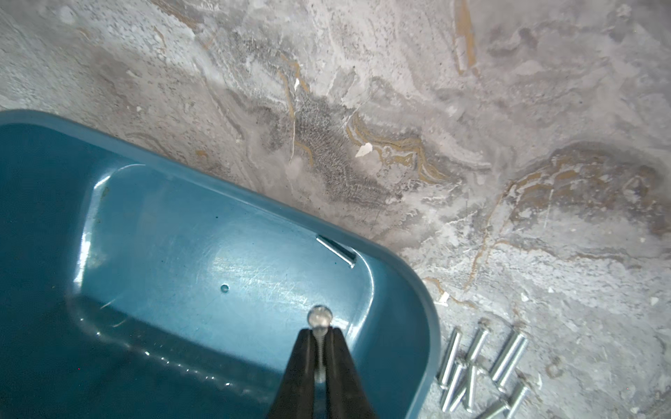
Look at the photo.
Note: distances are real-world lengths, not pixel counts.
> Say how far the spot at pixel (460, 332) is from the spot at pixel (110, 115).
Approximately 292 mm.
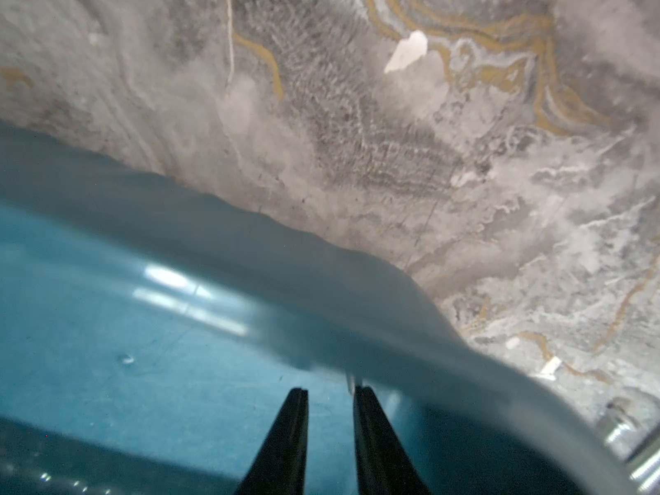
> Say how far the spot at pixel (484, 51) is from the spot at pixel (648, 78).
Approximately 48 mm.
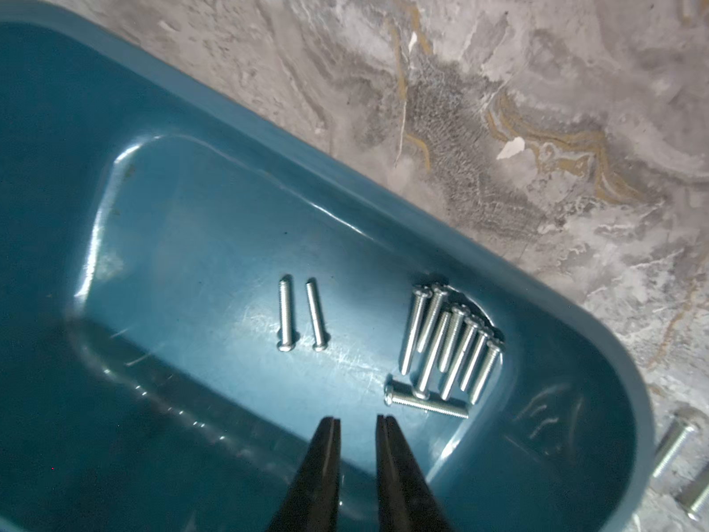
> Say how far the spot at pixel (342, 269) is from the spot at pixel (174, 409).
Approximately 119 mm.
